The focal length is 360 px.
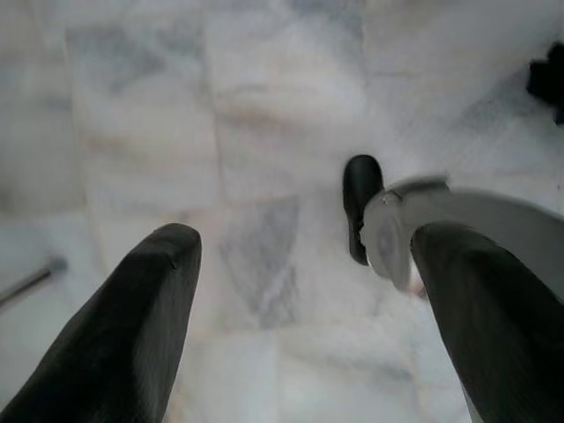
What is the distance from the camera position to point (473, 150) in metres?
0.611

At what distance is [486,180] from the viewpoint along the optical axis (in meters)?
0.616

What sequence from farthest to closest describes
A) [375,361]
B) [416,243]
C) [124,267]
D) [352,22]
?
[375,361] → [352,22] → [416,243] → [124,267]

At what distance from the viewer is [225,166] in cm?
63.7

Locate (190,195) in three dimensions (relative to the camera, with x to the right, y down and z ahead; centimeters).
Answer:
(-17.3, -3.5, 64.6)

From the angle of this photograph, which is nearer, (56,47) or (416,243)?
(416,243)

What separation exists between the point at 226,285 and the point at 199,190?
0.182m

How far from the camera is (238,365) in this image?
26.71 inches

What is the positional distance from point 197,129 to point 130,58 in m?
0.172

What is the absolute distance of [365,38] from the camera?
598 millimetres

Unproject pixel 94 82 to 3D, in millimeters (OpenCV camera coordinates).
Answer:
(-344, -239, 634)

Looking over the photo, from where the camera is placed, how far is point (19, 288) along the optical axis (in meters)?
0.624

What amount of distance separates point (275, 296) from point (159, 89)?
0.429 m

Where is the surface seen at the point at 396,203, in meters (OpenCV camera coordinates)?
(0.097, -0.010, 0.314)

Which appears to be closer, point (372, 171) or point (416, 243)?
point (416, 243)

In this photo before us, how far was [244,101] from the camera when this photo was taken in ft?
2.042

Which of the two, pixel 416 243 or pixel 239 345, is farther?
pixel 239 345

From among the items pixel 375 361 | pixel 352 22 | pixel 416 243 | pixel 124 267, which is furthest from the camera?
pixel 375 361

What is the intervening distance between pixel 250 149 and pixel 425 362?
0.503 m

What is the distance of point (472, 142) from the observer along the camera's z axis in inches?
24.00

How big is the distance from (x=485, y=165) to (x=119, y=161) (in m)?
0.651

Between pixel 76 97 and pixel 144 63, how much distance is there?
5.54 inches

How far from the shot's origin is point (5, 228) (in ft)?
2.230
